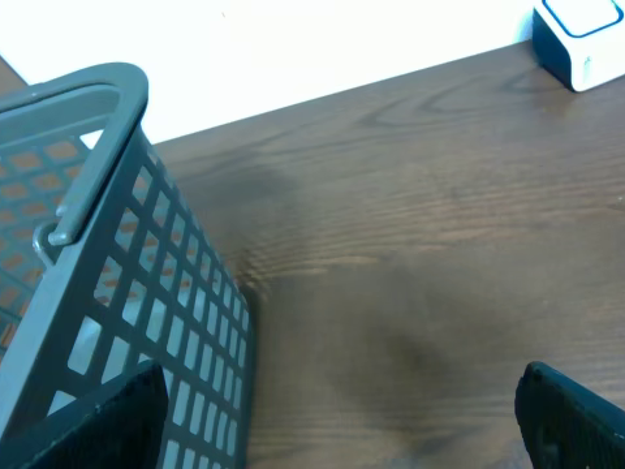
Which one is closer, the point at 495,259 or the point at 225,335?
the point at 225,335

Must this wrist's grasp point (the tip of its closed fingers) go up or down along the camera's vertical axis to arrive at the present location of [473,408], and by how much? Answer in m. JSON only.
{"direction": "down", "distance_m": 0.113}

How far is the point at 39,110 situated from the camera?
1.047ft

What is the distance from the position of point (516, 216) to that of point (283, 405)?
311mm

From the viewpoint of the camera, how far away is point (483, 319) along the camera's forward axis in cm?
39.0

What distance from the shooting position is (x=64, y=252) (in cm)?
19.3

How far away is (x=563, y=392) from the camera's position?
74 mm

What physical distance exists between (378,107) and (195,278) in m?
0.43

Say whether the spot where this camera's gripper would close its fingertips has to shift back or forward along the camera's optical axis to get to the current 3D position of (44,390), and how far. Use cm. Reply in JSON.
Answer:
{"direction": "forward", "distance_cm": 7.3}

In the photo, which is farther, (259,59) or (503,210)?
(259,59)

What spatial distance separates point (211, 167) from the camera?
688mm

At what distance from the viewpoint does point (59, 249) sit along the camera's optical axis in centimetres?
19.4

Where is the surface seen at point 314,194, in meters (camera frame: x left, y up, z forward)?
(-0.004, 0.053, 0.570)

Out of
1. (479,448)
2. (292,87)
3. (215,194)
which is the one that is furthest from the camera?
(292,87)

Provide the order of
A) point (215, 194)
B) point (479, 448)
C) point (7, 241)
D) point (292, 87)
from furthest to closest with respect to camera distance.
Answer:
point (292, 87) > point (215, 194) > point (7, 241) > point (479, 448)

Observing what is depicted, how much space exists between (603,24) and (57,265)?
2.019ft

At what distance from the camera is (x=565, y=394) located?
0.239ft

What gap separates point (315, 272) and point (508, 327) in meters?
0.21

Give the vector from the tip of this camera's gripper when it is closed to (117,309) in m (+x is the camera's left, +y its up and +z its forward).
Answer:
(0.108, -0.006, 0.136)

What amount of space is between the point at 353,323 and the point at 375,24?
1.473 feet

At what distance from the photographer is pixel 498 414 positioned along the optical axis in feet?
1.11

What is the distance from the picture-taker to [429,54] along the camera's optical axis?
65.2cm

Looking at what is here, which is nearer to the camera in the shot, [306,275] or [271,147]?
[306,275]

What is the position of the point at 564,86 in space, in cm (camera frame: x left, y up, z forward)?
(-33.4, 19.6, 53.7)

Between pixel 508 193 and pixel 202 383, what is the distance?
0.37 m

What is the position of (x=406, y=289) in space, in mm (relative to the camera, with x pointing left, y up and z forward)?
(-99, -58, 437)

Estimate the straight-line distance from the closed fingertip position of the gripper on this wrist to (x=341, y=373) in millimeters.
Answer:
328
